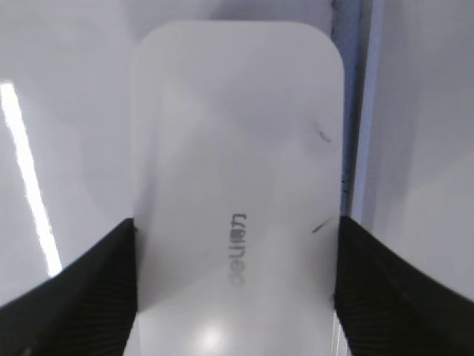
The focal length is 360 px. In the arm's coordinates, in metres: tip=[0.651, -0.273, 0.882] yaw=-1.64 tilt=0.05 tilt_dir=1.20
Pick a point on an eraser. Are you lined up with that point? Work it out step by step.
Eraser: pixel (237, 119)
Going straight down, the gripper lands at: (235, 240)
Offset right in the picture ≈ 0.001 m
Offset up in the picture ≈ 0.043 m
Picture right, in the arm's axes = (cos(yaw), sin(yaw)) = (cos(-1.64), sin(-1.64)) = (-0.069, -0.998)
Picture up, in the arm's axes = (-sin(yaw), cos(yaw)) = (0.998, -0.069)
Move = offset right × picture right + offset up × picture up = 0.001 × (-0.069, -0.998) + 0.043 × (0.998, -0.069) = (0.043, -0.004) m
Target = tip + move = (0.651, -0.273) + (0.043, -0.004) = (0.694, -0.277) m
Distance to move = √(0.043² + (-0.004)²) = 0.043 m
Lined up (within 0.02 m)? 0.043 ≥ 0.02, so no
